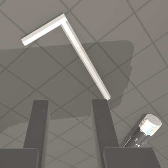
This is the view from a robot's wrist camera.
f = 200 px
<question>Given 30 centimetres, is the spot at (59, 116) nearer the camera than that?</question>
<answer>Yes</answer>
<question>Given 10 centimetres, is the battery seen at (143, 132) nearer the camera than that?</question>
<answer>No</answer>
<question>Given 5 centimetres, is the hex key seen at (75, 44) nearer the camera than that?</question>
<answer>No</answer>
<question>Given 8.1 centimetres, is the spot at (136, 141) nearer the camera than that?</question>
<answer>No</answer>
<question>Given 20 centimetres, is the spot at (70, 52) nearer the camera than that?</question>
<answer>Yes</answer>
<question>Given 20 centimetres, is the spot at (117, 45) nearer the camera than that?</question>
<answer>Yes</answer>
